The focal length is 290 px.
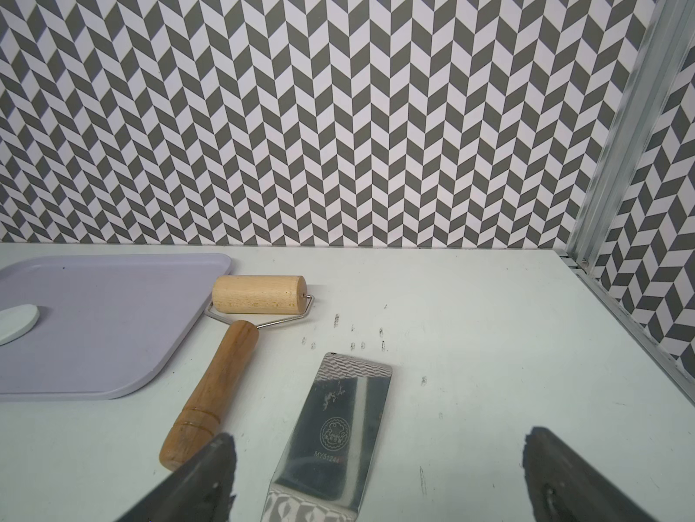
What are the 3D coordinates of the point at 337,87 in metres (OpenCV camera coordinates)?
(-0.012, -0.213, 0.391)

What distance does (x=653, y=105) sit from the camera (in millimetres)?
349

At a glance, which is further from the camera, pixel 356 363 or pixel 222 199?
pixel 222 199

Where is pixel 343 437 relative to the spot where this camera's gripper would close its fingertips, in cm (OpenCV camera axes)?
(-1.0, 6.9, 12.1)

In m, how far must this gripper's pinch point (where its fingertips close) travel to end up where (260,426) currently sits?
0.17

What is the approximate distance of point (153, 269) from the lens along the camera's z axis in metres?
0.44

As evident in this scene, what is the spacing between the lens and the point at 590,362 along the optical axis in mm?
279

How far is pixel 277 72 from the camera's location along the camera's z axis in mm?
387

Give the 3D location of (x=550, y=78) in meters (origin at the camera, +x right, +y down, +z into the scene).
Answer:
(0.255, -0.214, 0.368)

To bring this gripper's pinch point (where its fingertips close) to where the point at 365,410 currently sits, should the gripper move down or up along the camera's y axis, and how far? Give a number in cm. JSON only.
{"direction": "down", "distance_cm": 5.9}

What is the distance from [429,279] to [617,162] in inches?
11.56

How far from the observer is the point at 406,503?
183mm

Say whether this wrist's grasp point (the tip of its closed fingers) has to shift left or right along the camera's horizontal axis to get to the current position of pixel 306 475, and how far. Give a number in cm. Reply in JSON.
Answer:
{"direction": "left", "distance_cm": 3.5}

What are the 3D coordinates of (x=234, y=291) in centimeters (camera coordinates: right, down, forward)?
(-12.4, 3.2, 32.6)

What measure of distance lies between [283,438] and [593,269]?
1.647 feet

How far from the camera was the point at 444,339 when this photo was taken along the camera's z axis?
0.30m

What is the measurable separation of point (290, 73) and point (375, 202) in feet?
0.65

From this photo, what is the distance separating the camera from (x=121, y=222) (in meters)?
0.51

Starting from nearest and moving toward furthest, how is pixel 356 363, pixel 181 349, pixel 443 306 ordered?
pixel 356 363, pixel 181 349, pixel 443 306

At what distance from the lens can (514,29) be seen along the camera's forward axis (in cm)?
34.8

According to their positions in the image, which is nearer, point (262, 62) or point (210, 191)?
point (262, 62)

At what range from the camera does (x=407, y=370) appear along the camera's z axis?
0.878 ft

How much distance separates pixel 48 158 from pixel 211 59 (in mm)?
311

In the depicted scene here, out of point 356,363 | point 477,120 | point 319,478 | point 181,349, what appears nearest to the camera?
point 319,478

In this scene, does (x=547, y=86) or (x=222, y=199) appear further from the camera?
(x=222, y=199)

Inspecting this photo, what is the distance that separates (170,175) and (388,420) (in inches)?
17.92

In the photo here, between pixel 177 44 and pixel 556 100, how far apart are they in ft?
1.60
